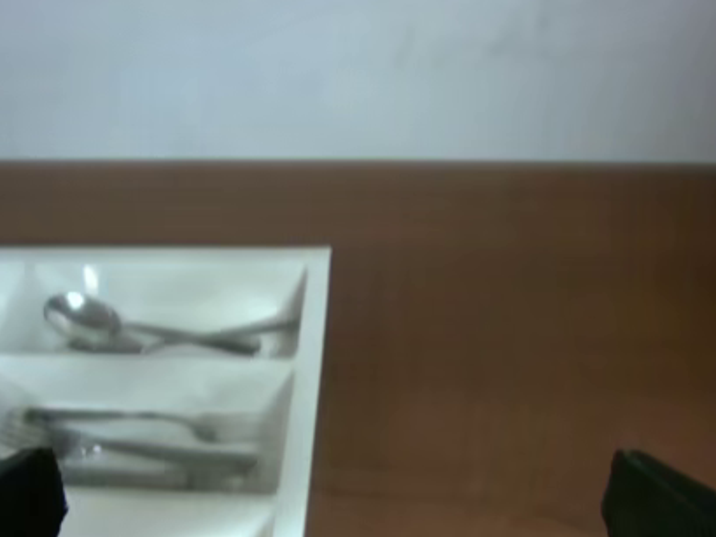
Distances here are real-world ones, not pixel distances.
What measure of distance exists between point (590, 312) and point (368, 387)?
206 mm

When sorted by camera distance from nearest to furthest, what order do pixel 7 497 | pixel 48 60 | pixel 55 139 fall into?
pixel 7 497 < pixel 48 60 < pixel 55 139

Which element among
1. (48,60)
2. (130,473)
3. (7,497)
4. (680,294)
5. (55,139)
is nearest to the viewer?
(7,497)

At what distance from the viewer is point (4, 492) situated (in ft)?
0.251

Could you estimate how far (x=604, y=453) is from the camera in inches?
15.75

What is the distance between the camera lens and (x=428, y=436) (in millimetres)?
410

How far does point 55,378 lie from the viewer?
0.411 meters

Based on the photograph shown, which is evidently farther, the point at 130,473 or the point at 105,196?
the point at 105,196

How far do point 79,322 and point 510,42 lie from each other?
1.600 feet

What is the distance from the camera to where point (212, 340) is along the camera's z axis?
1.544 feet

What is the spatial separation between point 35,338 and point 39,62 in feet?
1.123

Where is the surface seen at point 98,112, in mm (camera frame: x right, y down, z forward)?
(-305, -183, 650)

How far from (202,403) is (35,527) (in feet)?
1.137

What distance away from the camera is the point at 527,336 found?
0.477 meters

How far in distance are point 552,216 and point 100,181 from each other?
51.0 centimetres

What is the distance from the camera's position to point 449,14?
0.563m

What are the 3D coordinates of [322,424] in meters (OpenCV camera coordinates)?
(-0.026, 0.115, 0.418)

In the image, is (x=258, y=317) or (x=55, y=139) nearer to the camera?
(x=258, y=317)

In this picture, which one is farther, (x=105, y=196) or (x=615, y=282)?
(x=105, y=196)

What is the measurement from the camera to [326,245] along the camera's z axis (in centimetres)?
56.4

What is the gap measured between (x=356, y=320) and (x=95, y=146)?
0.422 meters

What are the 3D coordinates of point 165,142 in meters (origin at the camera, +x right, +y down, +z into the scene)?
(-0.233, -0.152, 0.673)

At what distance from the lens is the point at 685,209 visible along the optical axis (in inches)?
23.52
